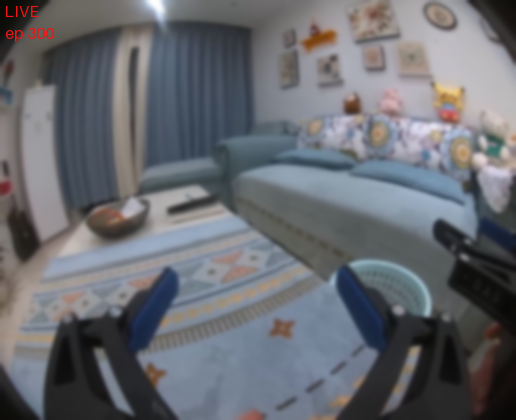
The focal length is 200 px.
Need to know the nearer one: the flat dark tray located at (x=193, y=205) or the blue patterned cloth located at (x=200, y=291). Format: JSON {"answer": "blue patterned cloth"}
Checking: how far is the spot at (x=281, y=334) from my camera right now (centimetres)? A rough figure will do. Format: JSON {"answer_cm": 25}
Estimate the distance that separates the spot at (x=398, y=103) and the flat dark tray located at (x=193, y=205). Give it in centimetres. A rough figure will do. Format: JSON {"answer_cm": 143}
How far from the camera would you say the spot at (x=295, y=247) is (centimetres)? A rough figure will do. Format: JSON {"answer_cm": 103}
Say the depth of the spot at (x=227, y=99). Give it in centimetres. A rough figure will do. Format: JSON {"answer_cm": 238}
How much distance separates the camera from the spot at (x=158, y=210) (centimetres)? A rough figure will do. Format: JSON {"answer_cm": 78}
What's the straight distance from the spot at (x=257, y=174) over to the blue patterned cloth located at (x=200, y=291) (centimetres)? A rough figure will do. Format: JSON {"answer_cm": 104}
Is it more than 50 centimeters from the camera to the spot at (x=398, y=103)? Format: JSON {"answer": true}
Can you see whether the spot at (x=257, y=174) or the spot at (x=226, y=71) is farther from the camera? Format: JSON {"answer": "spot at (x=226, y=71)"}
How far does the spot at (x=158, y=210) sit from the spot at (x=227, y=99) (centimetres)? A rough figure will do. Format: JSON {"answer_cm": 223}
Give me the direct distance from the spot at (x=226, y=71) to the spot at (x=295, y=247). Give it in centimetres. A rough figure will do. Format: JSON {"answer_cm": 253}
